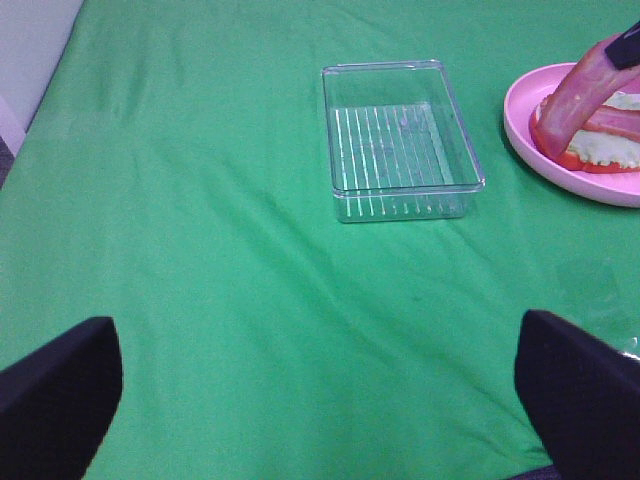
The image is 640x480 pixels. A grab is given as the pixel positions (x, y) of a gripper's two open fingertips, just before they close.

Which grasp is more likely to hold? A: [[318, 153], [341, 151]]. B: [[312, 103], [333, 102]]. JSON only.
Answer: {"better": "A", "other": "off_balance"}

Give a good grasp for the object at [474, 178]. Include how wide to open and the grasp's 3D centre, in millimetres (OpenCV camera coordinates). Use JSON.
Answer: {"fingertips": [[420, 116], [470, 115]], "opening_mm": 53, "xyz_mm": [137, -110, 533]}

